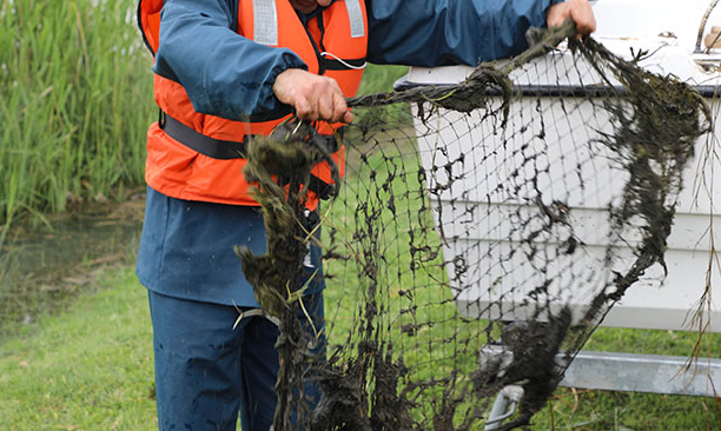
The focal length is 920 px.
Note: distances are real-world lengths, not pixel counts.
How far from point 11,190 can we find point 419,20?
4.49 meters

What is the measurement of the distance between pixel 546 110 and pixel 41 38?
4.83 m

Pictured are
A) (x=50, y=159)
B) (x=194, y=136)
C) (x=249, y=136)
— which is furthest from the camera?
(x=50, y=159)

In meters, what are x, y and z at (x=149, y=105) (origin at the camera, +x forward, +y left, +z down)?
(7.42, 1.67, -0.87)

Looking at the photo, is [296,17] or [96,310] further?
[96,310]

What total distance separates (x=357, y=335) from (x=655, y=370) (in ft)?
4.00

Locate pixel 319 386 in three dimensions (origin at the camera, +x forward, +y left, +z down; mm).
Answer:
(2328, 103, 434)

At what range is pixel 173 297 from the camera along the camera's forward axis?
255 centimetres

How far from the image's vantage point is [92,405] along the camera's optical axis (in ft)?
14.3

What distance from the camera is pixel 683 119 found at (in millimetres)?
2625

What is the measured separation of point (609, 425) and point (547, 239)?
143cm

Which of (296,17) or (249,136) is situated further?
(296,17)

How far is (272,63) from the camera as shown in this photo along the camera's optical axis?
6.31ft

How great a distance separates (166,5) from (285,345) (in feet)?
2.76

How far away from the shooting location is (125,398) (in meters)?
4.39

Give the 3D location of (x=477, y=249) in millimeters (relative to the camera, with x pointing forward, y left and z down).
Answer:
(2984, -382, 109)

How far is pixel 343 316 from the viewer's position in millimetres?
5047

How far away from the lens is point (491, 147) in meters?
2.93

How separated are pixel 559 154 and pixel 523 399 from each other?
0.80 meters

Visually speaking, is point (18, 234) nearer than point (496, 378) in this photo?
No

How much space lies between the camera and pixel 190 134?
2446 mm

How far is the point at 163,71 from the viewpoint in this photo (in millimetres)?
2192

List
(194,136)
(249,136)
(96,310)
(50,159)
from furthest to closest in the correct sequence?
(50,159)
(96,310)
(194,136)
(249,136)
